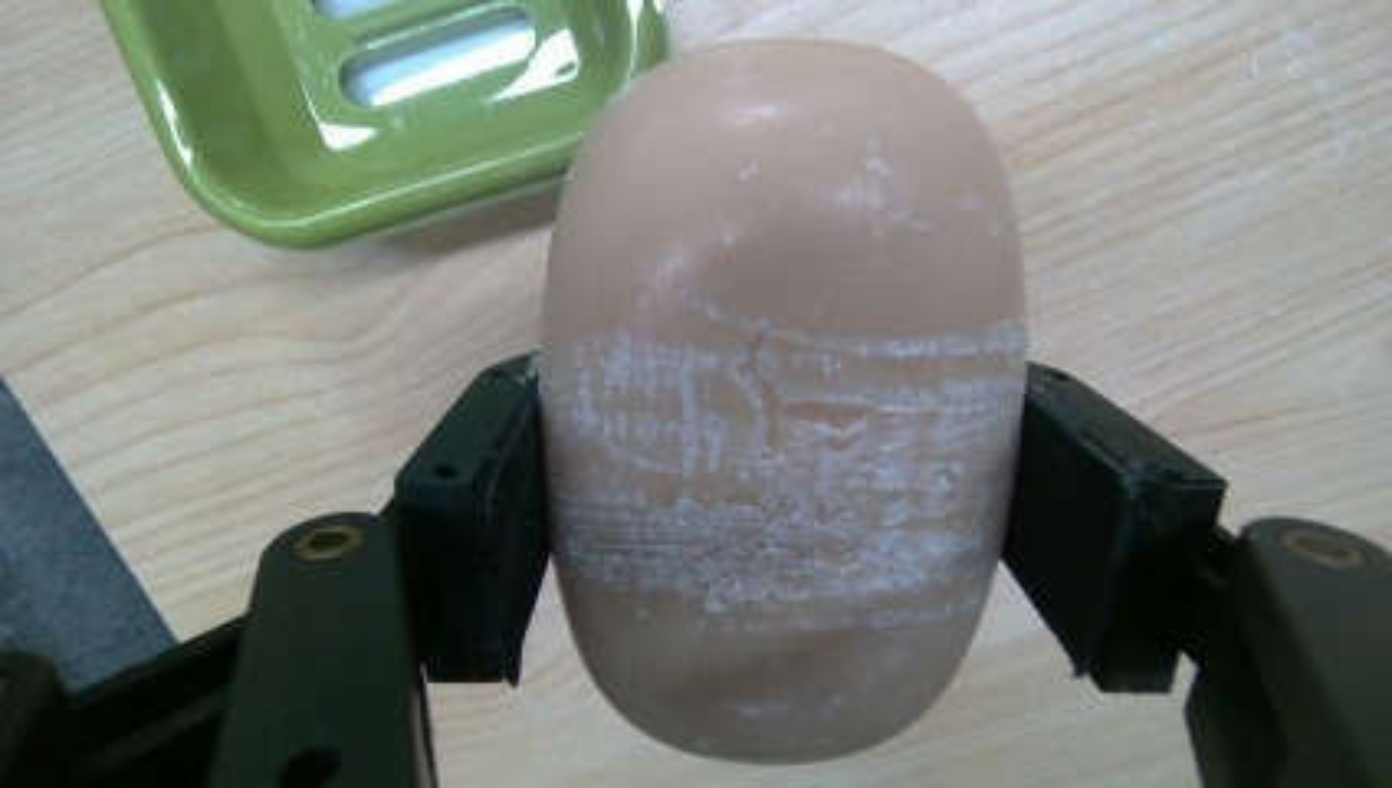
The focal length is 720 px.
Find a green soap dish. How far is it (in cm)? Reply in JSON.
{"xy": [356, 116], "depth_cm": 15.1}
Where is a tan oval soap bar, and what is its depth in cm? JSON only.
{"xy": [786, 323], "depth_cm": 6.3}
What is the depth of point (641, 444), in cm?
6.7
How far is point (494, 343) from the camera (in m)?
0.174
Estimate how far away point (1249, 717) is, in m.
0.058
